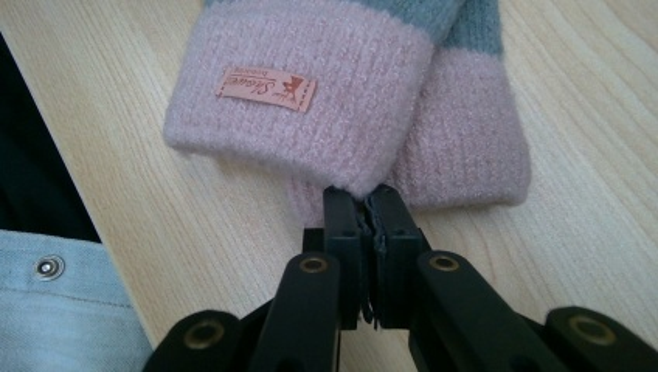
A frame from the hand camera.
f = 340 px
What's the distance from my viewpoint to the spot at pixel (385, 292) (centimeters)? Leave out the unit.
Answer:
7.4
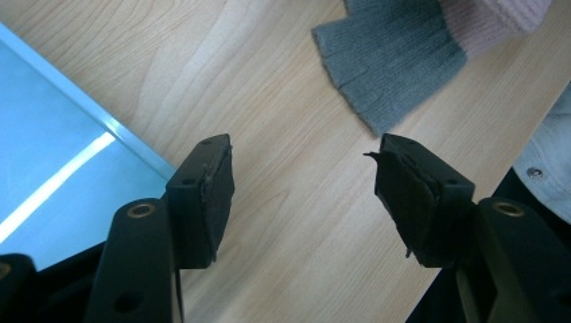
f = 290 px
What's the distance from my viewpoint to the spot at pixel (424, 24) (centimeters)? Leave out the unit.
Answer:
22.9
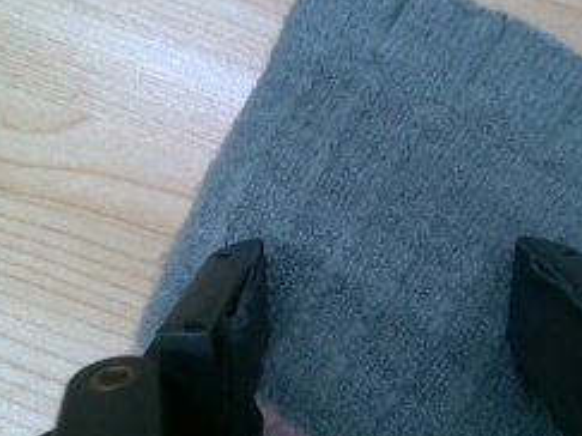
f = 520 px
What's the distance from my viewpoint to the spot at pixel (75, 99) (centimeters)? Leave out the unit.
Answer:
13.0
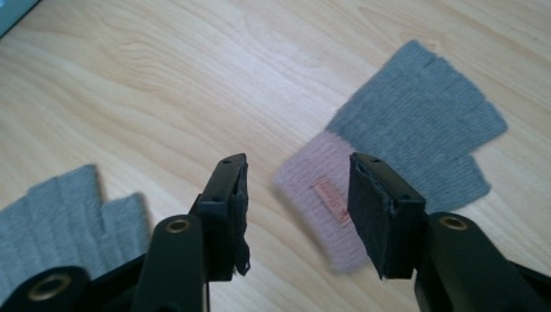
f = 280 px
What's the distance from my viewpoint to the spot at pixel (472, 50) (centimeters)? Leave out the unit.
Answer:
21.1
